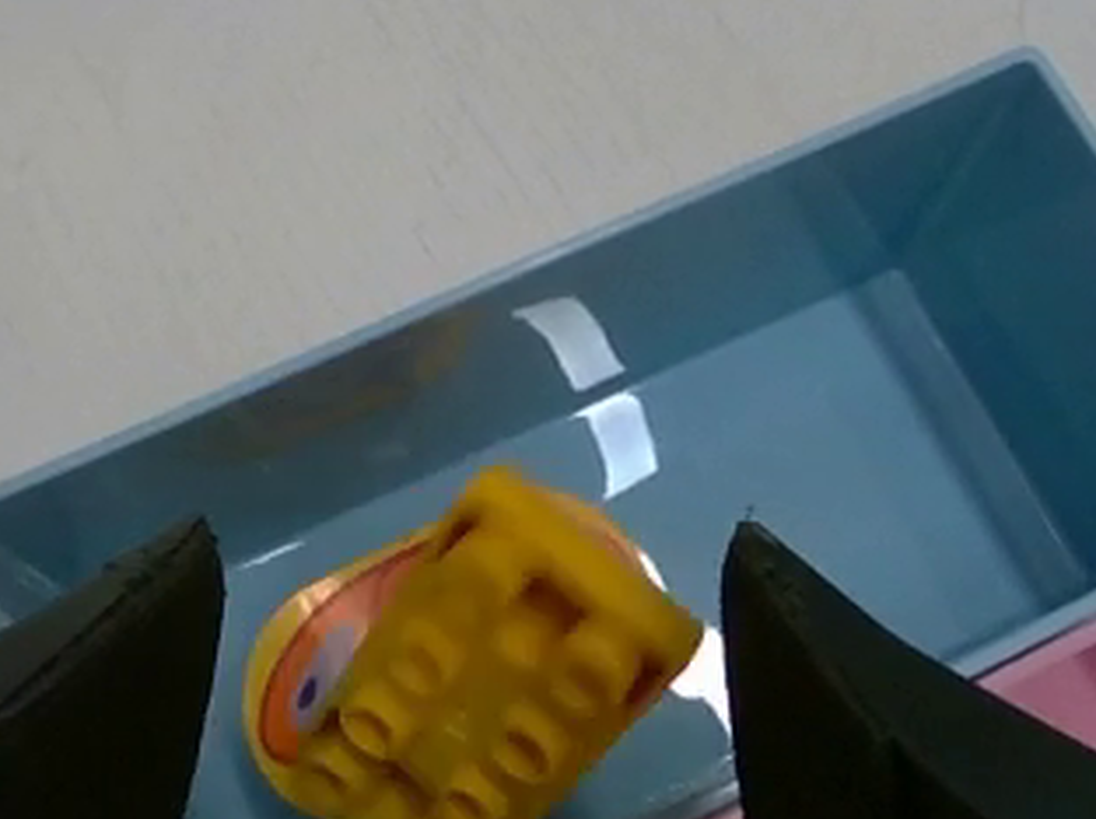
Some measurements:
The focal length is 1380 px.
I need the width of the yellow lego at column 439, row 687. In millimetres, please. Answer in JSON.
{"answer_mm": 58}
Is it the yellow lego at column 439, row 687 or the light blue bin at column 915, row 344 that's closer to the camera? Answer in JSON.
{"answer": "yellow lego"}
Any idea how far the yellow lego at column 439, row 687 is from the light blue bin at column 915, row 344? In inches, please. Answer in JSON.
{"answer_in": 4.8}
